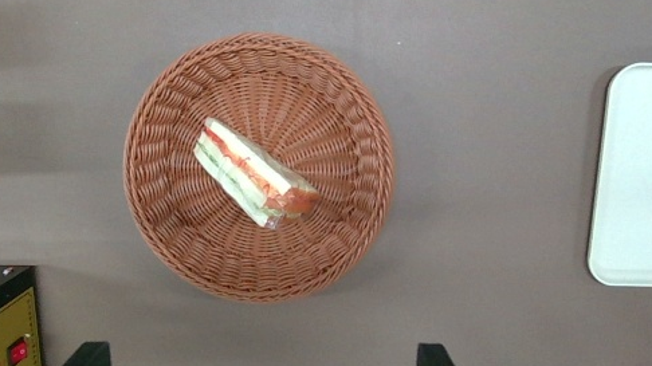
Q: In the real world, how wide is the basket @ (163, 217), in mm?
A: around 292 mm
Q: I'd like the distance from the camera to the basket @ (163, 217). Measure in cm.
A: around 60.0 cm
